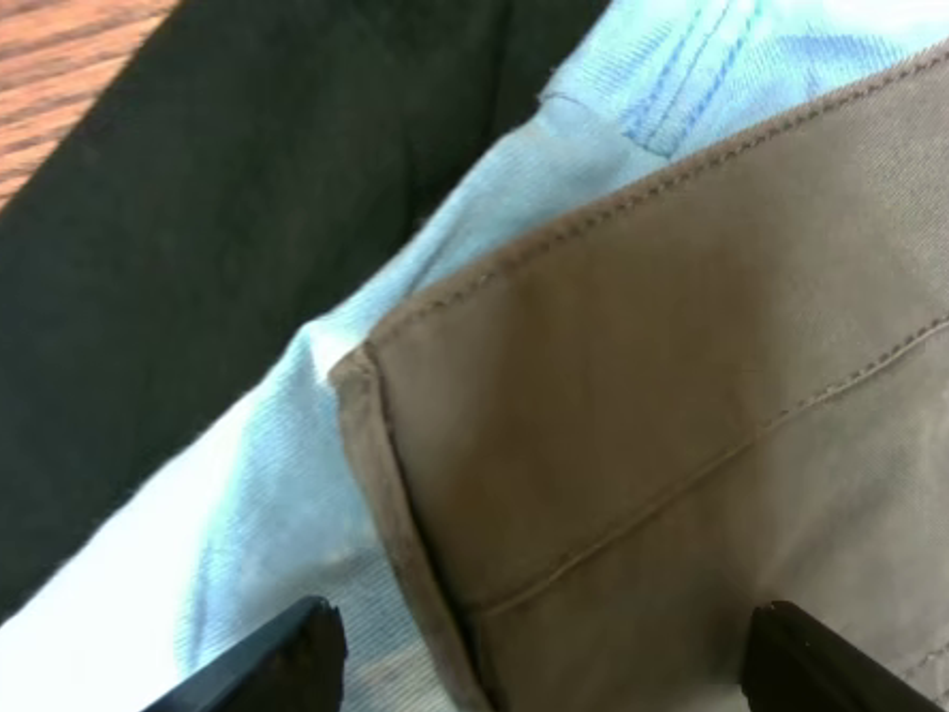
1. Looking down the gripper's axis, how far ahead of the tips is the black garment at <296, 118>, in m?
0.041 meters.
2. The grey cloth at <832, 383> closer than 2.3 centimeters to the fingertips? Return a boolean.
False
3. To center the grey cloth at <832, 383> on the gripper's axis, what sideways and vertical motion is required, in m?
Right 0.040 meters, up 0.031 meters.
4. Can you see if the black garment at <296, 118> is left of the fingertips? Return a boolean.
True
